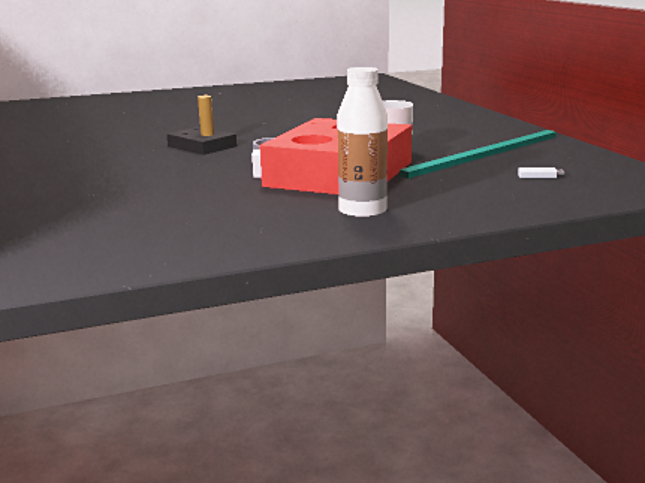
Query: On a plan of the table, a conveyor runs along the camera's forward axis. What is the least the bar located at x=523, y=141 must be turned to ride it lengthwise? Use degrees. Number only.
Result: 49
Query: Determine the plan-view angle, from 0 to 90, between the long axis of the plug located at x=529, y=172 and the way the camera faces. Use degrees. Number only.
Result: 86
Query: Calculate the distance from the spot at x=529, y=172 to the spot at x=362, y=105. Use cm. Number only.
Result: 25.3
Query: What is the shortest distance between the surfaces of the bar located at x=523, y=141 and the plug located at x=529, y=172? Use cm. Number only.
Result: 7.9
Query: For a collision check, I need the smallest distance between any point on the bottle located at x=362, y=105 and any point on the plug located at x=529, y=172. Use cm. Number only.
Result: 18.9
